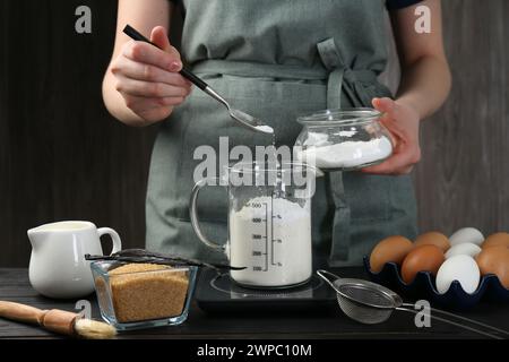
Q: From where this photo was taken, how far away is the spot at (266,71) (inches)? Format: JSON
A: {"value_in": 54.0}
Q: what is distance of the glass measuring cup to the camera
(Unit: inches) Format: JSON
A: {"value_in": 42.8}
Q: How far does the glass bowl at (143,293) sit from the white ceramic pitcher at (66,257) (inches)? Format: JSON
A: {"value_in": 5.4}
